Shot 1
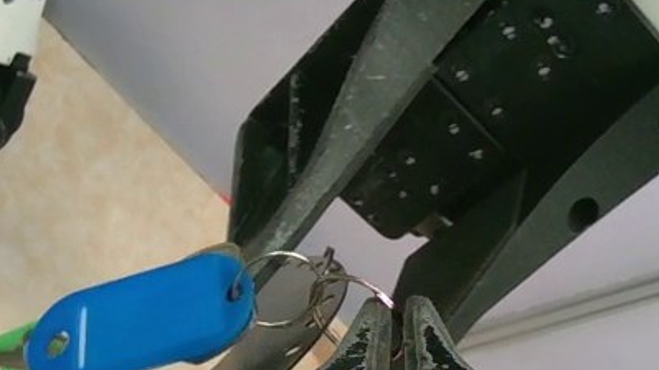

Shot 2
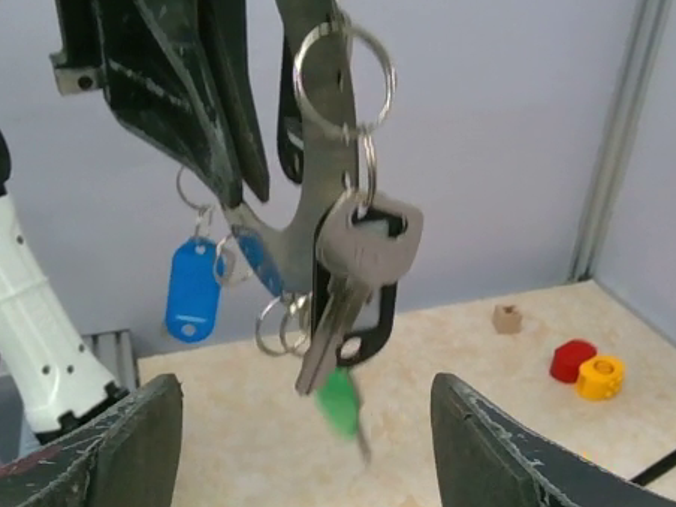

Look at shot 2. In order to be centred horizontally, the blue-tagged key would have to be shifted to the right.
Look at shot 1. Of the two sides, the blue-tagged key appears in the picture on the left.
